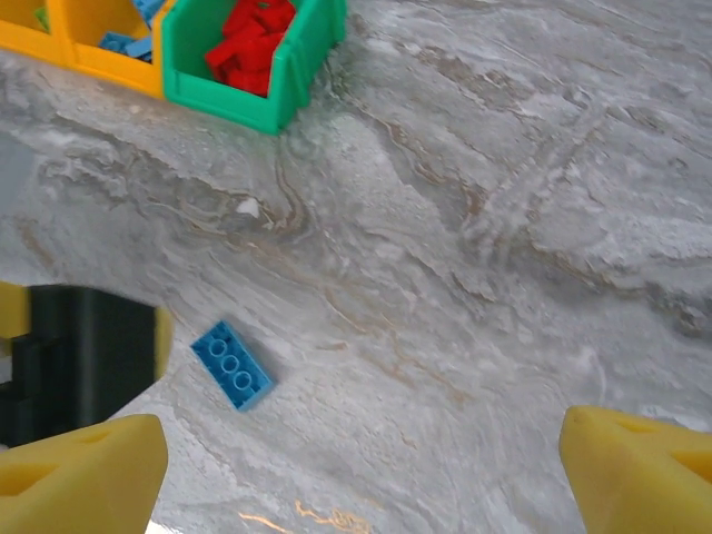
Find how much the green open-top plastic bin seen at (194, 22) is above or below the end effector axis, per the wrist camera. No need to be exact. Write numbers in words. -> up: eleven centimetres
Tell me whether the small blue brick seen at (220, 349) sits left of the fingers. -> yes
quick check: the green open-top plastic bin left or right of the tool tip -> left
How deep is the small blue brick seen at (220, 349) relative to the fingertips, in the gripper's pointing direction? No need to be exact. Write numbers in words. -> twenty-one centimetres
